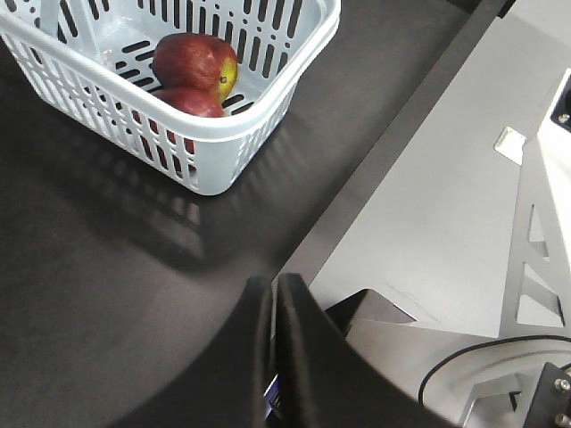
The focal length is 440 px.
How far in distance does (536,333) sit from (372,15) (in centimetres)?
41.7

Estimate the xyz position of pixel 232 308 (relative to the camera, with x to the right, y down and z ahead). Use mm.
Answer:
(-37, 93, 376)

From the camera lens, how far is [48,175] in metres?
0.410

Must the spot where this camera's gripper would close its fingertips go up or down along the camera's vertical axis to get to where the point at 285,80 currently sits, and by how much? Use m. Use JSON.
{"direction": "up", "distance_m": 0.116}

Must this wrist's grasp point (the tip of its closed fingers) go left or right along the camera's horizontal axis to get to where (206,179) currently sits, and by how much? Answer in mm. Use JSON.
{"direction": "left", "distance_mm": 60}

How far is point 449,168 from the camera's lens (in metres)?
1.411

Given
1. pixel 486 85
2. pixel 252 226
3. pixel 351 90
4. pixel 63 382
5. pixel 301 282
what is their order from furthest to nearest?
pixel 486 85 → pixel 351 90 → pixel 252 226 → pixel 63 382 → pixel 301 282

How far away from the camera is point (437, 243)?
1298mm

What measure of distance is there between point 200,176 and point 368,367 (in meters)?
0.315

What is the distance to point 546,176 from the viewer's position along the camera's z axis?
0.406 meters

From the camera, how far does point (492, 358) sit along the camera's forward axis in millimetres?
452

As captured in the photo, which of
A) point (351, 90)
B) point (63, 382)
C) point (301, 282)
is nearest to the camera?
point (301, 282)

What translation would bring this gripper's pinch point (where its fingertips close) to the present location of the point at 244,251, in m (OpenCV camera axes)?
(-0.028, 0.018, 0.280)

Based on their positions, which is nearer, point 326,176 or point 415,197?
point 326,176

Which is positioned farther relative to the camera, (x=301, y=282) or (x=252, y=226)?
(x=252, y=226)

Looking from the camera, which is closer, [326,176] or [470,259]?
[326,176]

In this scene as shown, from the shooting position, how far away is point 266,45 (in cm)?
44.6

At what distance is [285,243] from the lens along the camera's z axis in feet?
1.345

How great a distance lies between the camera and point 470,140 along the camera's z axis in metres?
1.467

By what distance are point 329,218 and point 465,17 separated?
1.245 ft

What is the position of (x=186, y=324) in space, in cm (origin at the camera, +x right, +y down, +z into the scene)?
(-7.3, 10.3, 36.4)

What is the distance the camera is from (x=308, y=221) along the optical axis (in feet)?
1.392

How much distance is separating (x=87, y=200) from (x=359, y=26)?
0.390 meters

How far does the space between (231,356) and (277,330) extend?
0.028m

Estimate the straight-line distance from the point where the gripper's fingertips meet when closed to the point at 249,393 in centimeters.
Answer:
5.4

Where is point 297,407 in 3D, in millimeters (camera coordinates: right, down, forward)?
(3, 31, 66)

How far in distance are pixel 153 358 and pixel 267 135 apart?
23.1 cm
